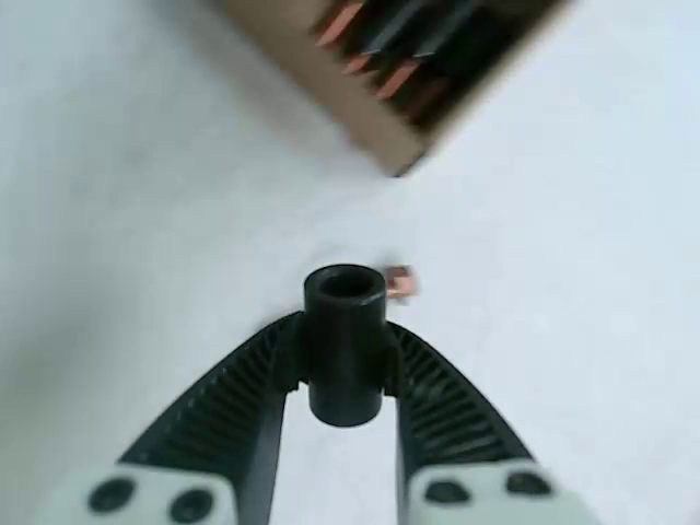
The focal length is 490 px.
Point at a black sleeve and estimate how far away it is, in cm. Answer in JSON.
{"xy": [345, 351], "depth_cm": 12.2}
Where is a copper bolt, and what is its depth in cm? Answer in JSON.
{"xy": [398, 281], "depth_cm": 22.0}
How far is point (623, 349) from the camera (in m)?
0.243
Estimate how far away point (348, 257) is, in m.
0.223
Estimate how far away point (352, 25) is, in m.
0.212
